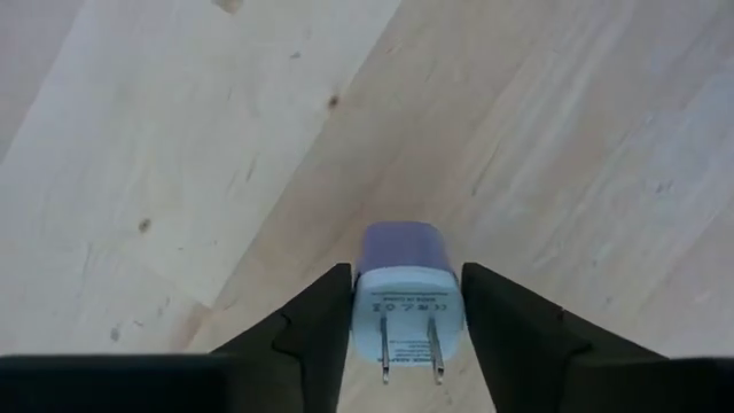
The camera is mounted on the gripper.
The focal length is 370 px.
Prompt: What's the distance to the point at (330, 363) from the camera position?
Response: The camera is 8 centimeters from the point at (330, 363).

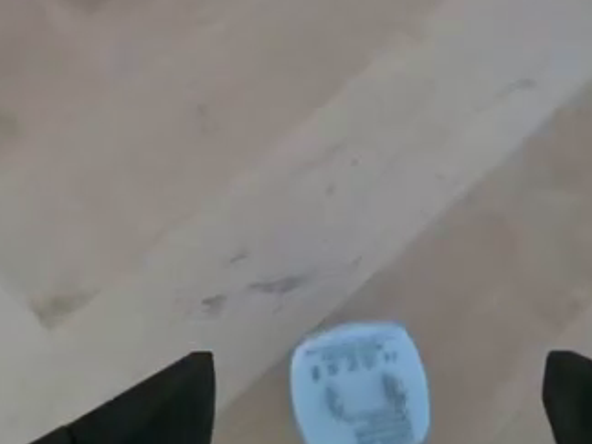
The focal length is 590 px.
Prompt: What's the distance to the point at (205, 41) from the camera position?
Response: The camera is 18 centimeters from the point at (205, 41).

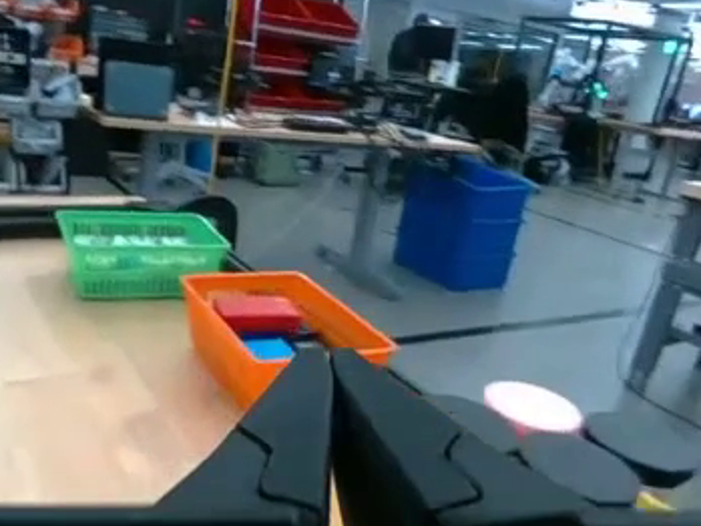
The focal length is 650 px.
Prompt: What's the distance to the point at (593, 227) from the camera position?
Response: The camera is 391 centimeters from the point at (593, 227).

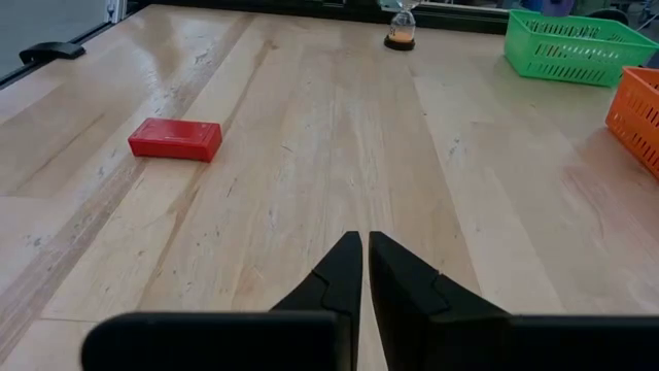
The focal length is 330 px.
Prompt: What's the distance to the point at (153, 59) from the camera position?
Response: The camera is 41 centimeters from the point at (153, 59).

